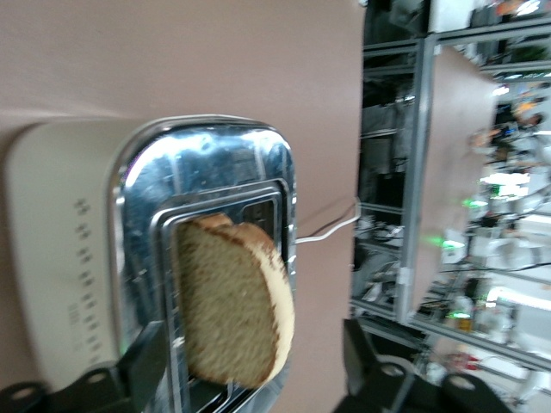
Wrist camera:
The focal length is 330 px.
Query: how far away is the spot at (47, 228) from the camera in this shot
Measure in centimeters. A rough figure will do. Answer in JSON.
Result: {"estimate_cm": 20}
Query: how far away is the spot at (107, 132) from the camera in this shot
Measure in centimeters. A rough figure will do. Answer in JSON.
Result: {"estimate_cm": 18}
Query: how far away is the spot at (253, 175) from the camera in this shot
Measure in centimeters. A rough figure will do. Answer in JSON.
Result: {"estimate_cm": 22}
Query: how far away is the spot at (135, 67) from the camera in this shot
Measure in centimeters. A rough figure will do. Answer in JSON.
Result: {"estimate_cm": 33}
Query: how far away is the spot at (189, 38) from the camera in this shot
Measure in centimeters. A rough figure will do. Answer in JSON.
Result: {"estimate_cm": 38}
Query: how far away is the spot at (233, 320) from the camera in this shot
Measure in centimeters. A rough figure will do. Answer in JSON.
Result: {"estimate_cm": 19}
